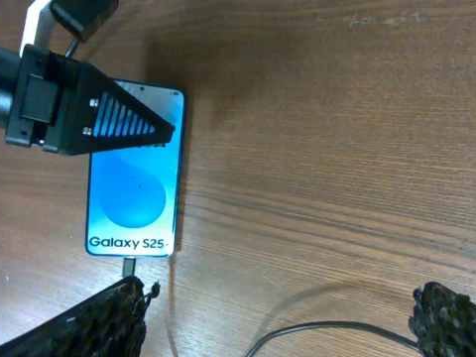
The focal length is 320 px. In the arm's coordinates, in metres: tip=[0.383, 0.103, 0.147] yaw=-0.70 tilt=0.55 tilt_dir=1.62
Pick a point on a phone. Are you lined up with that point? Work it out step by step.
Phone: at (134, 174)
Spot straight below the gripper: (367, 219)
Offset right in the image: about -0.210 m
Offset up in the image: about 0.031 m
Image right, in the arm's axes = (cos(yaw), sin(yaw)) = (cos(-0.70), sin(-0.70)) = (0.765, -0.644)
Image up, in the arm's axes = (-sin(yaw), cos(yaw)) = (0.644, 0.765)
Move = offset right * image right + offset up * image up = -0.210 * (0.765, -0.644) + 0.031 * (0.644, 0.765) = (-0.141, 0.159) m
Goal = tip + move = (0.383, 0.103) + (-0.141, 0.159) = (0.242, 0.262) m
Length of the move = sqrt((-0.141)^2 + 0.159^2) = 0.213 m
Lined up (within 0.02 m)? 0.213 >= 0.02, so no
